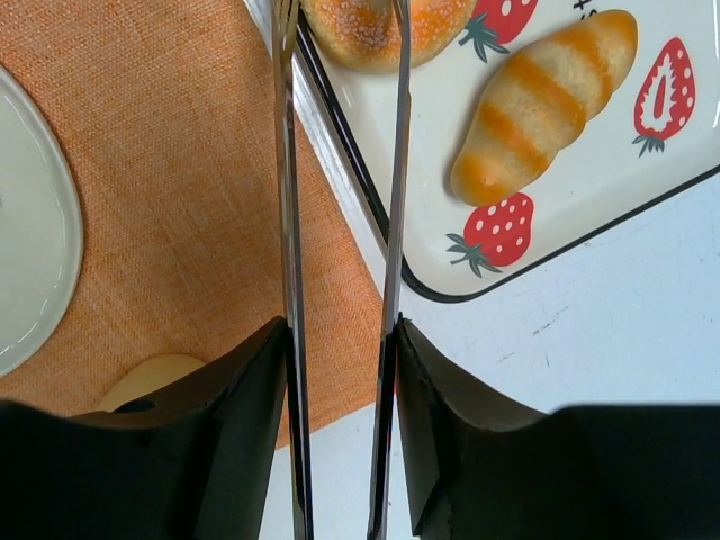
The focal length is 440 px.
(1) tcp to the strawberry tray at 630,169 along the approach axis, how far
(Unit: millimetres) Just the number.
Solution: 161
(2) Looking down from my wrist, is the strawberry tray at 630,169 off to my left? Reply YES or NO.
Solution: NO
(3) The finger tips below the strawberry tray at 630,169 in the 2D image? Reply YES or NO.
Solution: YES
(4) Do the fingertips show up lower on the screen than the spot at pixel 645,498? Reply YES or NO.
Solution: NO
